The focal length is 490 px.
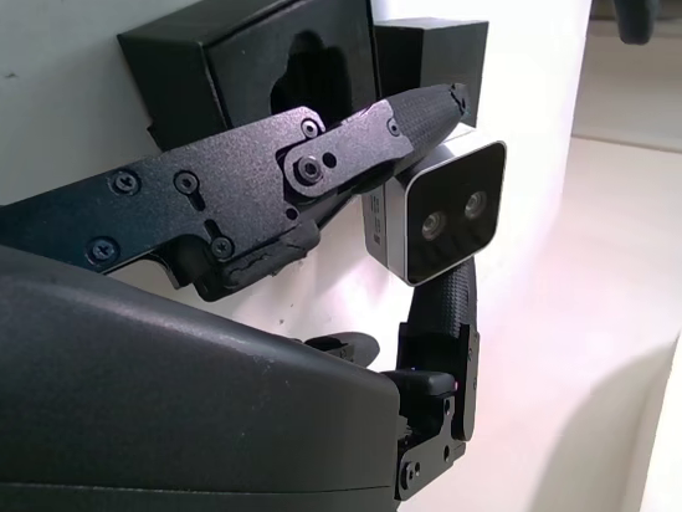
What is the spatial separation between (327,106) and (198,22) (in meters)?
0.068

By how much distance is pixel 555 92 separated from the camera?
683 mm

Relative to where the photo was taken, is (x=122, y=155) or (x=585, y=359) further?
(x=585, y=359)

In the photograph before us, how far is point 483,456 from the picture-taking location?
812 mm

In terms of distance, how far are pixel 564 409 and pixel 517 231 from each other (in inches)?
14.88

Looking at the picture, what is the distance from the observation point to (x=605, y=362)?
930mm

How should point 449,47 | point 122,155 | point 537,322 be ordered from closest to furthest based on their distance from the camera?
1. point 122,155
2. point 449,47
3. point 537,322

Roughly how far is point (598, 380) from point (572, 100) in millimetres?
523

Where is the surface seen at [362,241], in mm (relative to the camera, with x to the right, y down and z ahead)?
(14, -9, 325)

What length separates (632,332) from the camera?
37.96 inches

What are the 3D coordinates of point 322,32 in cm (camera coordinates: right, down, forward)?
(-0.7, -8.1, 17.6)

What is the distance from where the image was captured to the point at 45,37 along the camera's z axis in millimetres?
140

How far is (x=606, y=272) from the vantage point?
1080mm

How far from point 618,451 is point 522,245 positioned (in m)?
0.410

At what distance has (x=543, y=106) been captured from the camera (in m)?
0.642

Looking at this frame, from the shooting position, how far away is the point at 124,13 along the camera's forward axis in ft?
0.513

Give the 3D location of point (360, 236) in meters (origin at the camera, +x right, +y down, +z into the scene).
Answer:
(0.013, -0.013, 0.321)

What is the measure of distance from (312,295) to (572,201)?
1.183m

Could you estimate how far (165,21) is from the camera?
0.159 metres

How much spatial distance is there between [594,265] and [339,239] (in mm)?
991

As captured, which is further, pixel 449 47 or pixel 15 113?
pixel 449 47

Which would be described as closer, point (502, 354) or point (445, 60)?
point (445, 60)

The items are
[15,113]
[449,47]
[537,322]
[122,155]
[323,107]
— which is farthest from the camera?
[537,322]
